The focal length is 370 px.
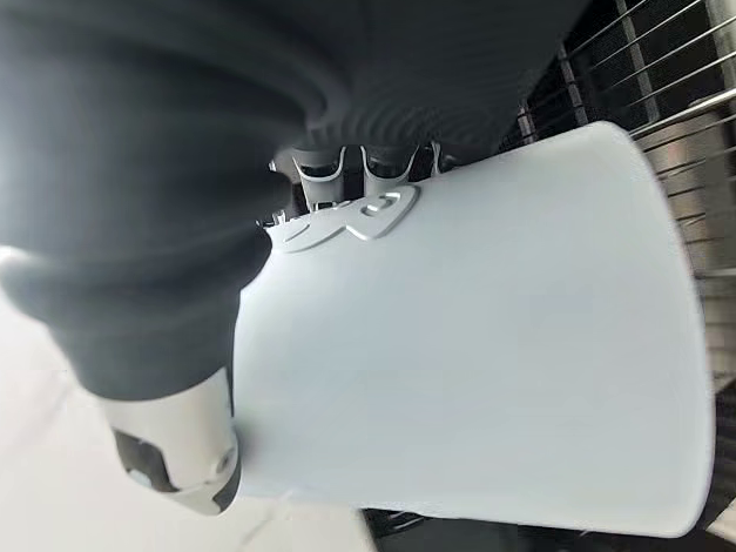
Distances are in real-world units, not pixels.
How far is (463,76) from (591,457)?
77mm

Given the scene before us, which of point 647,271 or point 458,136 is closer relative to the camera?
point 647,271

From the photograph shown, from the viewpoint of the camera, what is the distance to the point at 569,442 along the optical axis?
74 millimetres

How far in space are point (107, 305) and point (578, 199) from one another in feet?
0.291

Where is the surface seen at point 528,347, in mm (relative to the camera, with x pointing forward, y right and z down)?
(75, 32, 14)

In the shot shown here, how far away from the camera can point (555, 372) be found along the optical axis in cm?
7.3

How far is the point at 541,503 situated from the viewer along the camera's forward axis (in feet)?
0.267

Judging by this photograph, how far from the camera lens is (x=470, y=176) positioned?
0.311 feet

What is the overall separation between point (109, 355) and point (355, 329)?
50mm

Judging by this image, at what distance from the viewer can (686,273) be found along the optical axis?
0.224 feet

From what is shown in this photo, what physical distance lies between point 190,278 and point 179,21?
36 millimetres

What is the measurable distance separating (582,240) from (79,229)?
0.281 feet

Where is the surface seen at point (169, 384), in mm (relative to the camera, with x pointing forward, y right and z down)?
(69, -39, 21)

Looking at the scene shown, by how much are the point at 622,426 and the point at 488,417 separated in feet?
0.077

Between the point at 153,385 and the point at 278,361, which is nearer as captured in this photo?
the point at 153,385

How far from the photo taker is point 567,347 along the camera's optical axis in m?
0.073

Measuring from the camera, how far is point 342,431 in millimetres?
89

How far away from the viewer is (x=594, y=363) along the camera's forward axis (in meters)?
0.071

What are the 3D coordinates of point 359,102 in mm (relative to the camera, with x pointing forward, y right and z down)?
(75, -2, -34)

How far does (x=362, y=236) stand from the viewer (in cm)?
9.6

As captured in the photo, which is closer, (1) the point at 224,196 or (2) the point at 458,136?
(1) the point at 224,196
